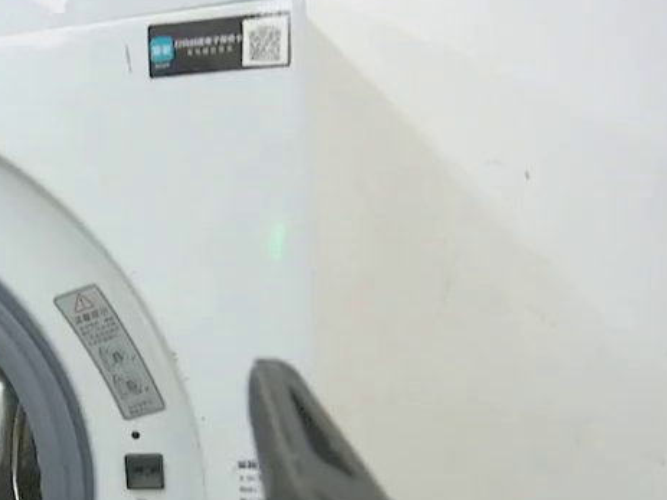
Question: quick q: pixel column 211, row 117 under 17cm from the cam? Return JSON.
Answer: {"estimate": false}

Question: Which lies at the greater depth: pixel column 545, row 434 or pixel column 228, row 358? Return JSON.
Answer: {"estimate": "pixel column 545, row 434"}

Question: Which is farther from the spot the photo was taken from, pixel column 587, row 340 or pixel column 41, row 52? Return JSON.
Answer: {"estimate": "pixel column 587, row 340"}

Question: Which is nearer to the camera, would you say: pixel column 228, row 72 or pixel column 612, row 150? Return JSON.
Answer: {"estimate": "pixel column 228, row 72"}

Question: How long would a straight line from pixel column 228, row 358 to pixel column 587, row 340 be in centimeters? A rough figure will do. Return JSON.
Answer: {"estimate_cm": 64}

